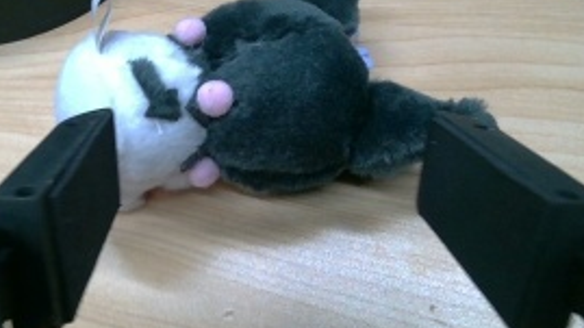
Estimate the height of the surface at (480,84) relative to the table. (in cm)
0.0 centimetres
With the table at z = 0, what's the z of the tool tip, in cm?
5.0 centimetres
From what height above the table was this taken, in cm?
14.2 centimetres
